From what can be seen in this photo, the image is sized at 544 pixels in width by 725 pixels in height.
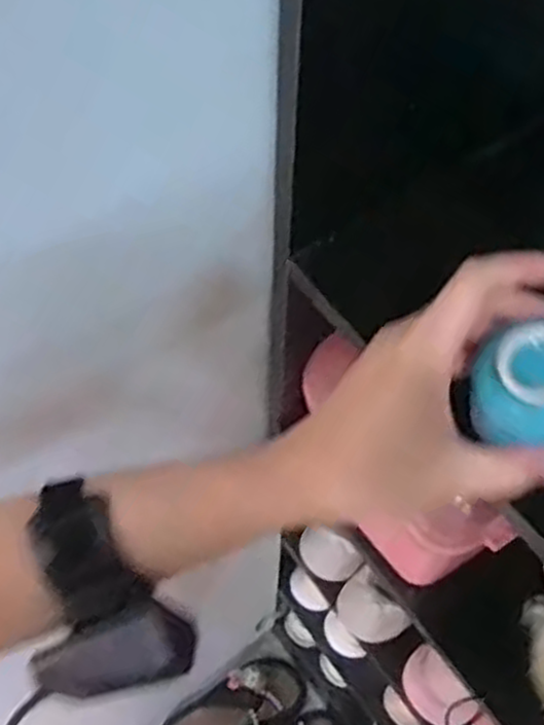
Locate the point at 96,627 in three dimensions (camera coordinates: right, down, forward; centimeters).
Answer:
(-7.7, 11.6, 34.7)

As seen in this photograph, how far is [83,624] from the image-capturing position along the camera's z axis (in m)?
0.35

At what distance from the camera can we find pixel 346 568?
3.065ft

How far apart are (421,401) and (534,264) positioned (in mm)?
78

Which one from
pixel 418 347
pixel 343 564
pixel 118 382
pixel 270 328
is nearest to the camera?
pixel 418 347

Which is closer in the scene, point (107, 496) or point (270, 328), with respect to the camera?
point (107, 496)

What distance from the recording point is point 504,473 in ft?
1.15

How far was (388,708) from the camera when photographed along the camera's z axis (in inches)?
43.72

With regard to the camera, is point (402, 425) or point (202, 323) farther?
point (202, 323)

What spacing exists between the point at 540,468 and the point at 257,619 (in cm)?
110.1

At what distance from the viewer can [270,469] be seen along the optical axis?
0.34 metres

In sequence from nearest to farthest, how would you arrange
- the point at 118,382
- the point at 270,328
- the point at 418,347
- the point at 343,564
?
the point at 418,347 < the point at 118,382 < the point at 270,328 < the point at 343,564

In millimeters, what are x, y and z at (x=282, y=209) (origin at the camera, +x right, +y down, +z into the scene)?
(7, -93, 500)

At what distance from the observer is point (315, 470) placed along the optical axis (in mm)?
337

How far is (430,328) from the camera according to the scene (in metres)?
0.34

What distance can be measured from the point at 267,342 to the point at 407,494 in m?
0.31

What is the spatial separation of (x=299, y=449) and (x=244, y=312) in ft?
0.90

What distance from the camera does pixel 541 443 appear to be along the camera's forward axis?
356 mm

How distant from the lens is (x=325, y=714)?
1408mm

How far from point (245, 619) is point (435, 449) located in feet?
3.67

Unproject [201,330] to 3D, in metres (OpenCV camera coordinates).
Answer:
(-0.051, -0.023, 0.590)

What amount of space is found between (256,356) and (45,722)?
983 millimetres
